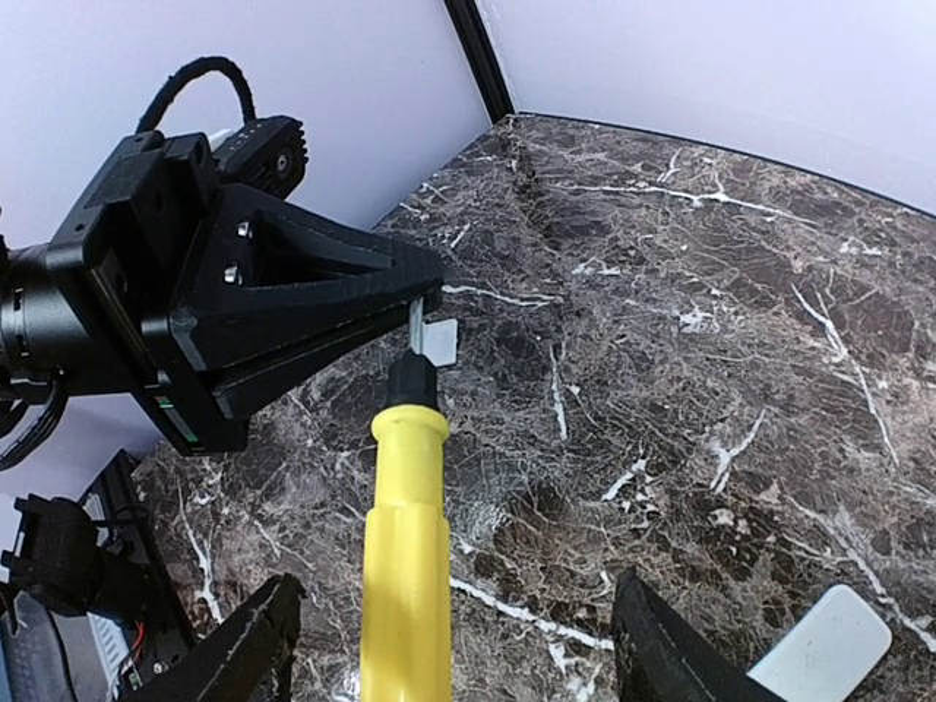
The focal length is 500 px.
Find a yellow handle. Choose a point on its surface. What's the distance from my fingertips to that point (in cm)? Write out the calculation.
Where the fingertips would meet: pixel (456, 606), depth ≈ 9.4 cm
Yellow handle: pixel (407, 600), depth ≈ 9.3 cm
Forward = object depth - fingertip depth = 9.3 - 9.4 = -0.1 cm
Right of the fingertips ≈ -1.0 cm
Down from the fingertips ≈ -0.2 cm
Distance = sqrt(forward^2 + right^2 + down^2) = sqrt((-0.1)^2 + (-1.0)^2 + (-0.2)^2) = 1.0 cm
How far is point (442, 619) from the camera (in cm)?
9.3
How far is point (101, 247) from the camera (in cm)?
10.0
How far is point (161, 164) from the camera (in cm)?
11.8
